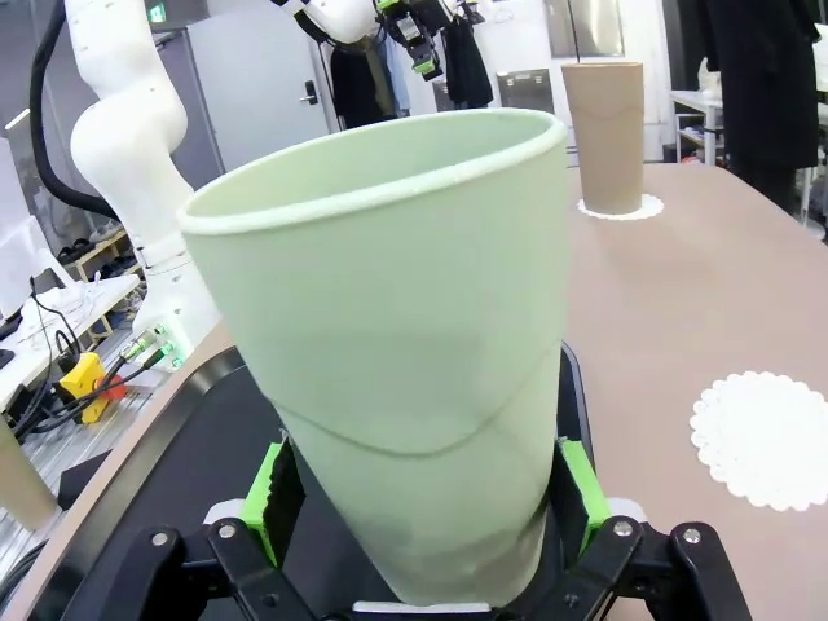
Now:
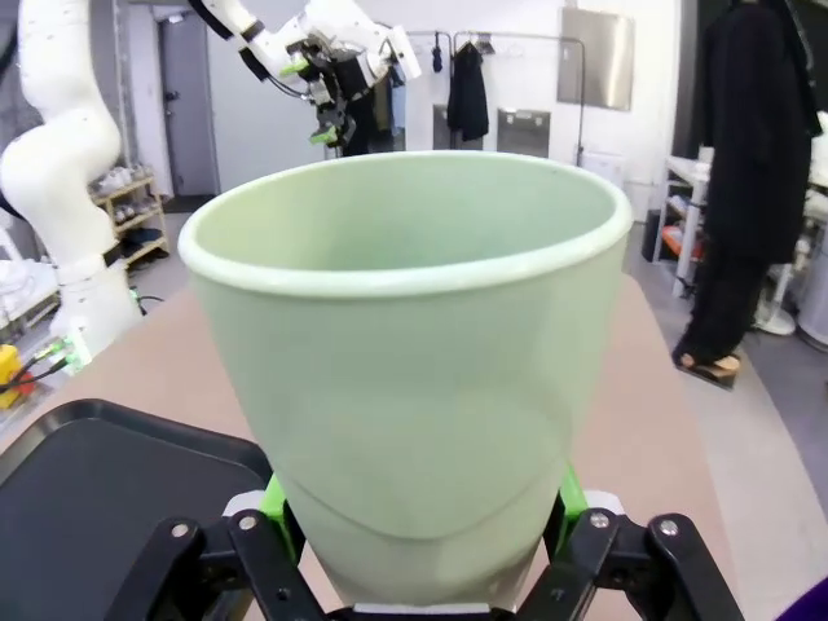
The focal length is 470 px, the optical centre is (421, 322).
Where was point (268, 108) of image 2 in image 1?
[268, 115]
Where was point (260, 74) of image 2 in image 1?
[316, 35]
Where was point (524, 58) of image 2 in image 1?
[514, 21]
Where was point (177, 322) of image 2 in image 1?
hidden
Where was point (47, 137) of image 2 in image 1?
[119, 107]
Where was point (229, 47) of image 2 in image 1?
[217, 64]
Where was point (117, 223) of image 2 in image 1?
hidden
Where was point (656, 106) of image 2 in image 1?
[648, 45]
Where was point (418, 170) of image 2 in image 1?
moved
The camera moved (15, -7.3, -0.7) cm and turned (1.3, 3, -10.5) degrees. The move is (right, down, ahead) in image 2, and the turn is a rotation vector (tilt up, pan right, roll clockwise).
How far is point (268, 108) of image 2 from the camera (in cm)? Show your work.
In image 1: (268, 115)
Lens distortion: too large to triangulate
Depth by eye ~ 356.4 cm
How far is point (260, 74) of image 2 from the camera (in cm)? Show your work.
In image 1: (316, 35)
Lens distortion: too large to triangulate
Depth by eye ~ 68.0 cm
